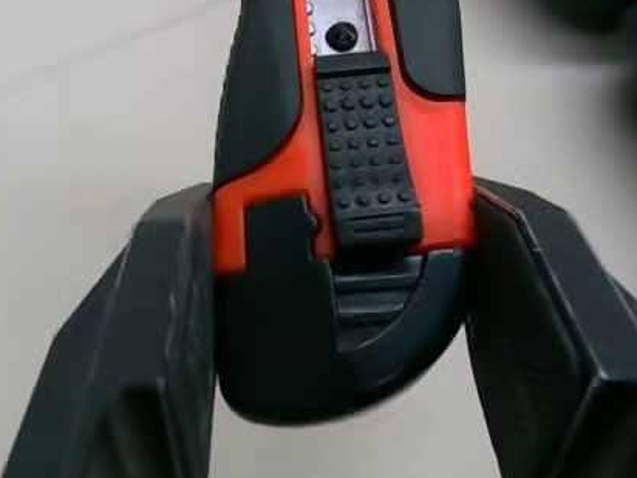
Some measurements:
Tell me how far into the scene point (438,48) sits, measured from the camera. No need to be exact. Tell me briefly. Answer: Point (438,48) lies at roughly 9 cm from the camera.
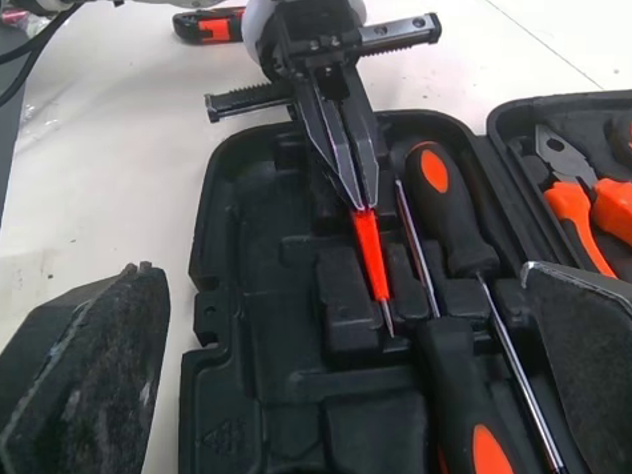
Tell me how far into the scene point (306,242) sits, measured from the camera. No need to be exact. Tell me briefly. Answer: Point (306,242) lies at roughly 25 cm from the camera.
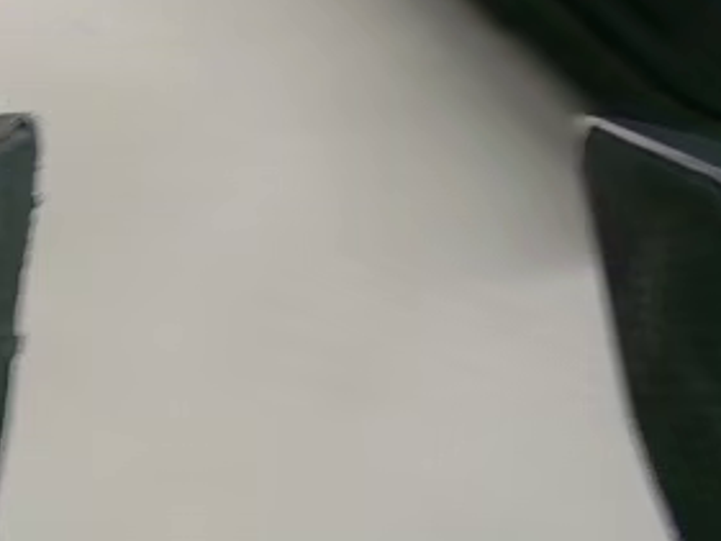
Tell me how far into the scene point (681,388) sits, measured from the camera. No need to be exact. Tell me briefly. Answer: Point (681,388) lies at roughly 8 cm from the camera.
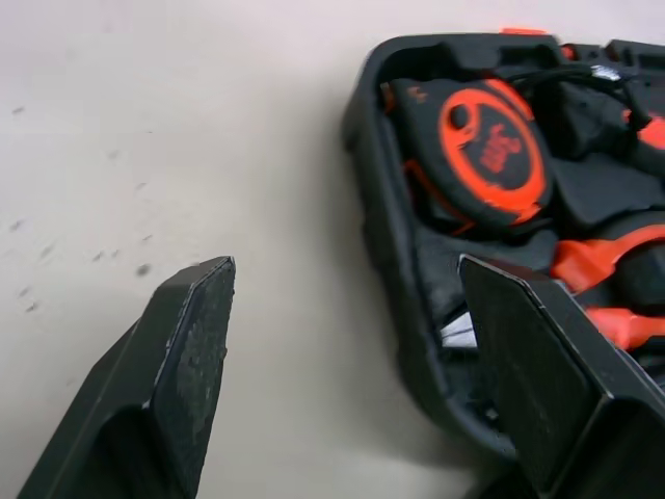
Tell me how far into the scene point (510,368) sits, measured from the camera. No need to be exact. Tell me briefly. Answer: Point (510,368) lies at roughly 7 cm from the camera.
